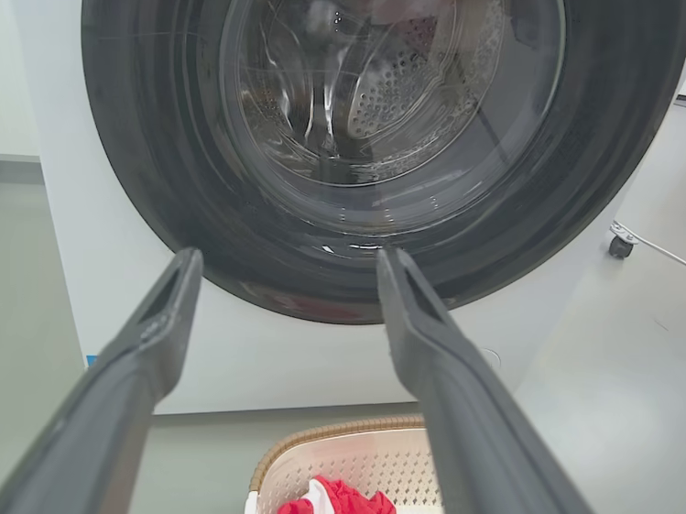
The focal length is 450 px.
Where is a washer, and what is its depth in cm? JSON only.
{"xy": [344, 75], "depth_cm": 43.0}
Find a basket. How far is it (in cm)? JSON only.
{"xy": [369, 453], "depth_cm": 49.1}
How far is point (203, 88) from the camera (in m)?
0.369
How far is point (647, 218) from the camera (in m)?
1.392
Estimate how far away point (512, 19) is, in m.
0.390
